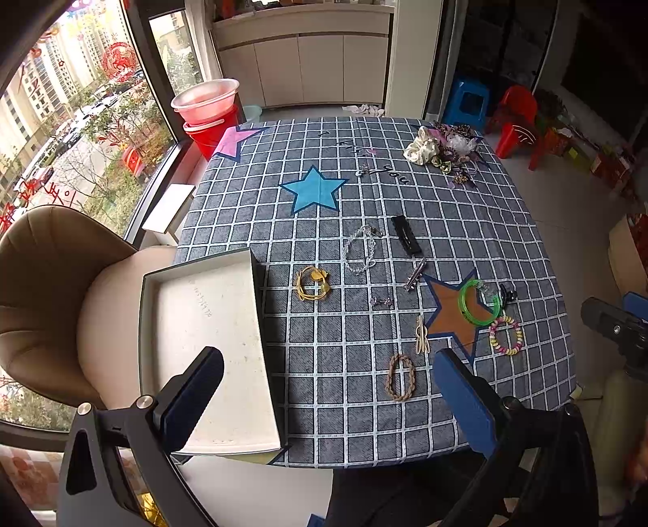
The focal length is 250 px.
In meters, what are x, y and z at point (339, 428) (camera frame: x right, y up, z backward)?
(0.016, -0.199, -0.286)

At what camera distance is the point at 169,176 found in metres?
1.128

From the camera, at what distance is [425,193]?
453 mm

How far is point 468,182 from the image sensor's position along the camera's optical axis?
471 mm

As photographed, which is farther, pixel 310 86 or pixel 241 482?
pixel 310 86

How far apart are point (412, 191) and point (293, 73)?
152.6 centimetres

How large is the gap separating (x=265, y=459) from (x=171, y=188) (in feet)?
4.046

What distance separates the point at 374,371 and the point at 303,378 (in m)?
0.097

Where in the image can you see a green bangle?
[480,302]

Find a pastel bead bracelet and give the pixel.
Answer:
[506,335]

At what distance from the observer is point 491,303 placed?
35.0 centimetres

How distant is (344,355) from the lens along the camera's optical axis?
0.329m

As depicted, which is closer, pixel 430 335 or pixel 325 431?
pixel 325 431

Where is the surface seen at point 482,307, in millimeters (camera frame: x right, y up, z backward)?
(254, -50, -348)

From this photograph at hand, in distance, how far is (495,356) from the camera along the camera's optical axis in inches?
12.28

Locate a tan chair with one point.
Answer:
(53, 292)

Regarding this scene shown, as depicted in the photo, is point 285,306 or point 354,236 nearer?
point 285,306

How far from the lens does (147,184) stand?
1.048 m

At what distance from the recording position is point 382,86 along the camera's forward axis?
136.2cm

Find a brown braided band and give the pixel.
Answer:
[401,377]

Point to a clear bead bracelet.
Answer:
(361,248)

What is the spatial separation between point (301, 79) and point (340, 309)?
173.0 centimetres

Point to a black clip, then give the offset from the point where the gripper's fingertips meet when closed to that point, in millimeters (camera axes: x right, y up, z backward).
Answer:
(406, 235), offset (135, 104, -273)
